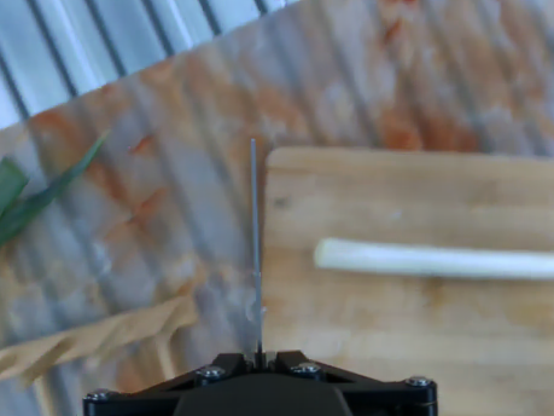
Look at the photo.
[request] Checking: how far is the spot at [116, 219] from my camera right now (cm)?
[reply] 42.3cm
[request] Has the spot at [130, 380] got more than 20cm of space between it and the camera?
[reply] Yes
[request] What's the range from the camera to the spot at [432, 223] (cm)?
[reply] 42.1cm
[request] What's the depth of the spot at [187, 286] in this frame (cm)?
[reply] 42.8cm
[request] i need the depth for the spot at [360, 307]
In cm, please.
[reply] 41.9cm
[request] How far away from the viewer does the spot at [68, 278] sit (cm)?
[reply] 42.2cm
[request] Depth to the spot at [363, 154], please. In cm, please.
[reply] 42.1cm
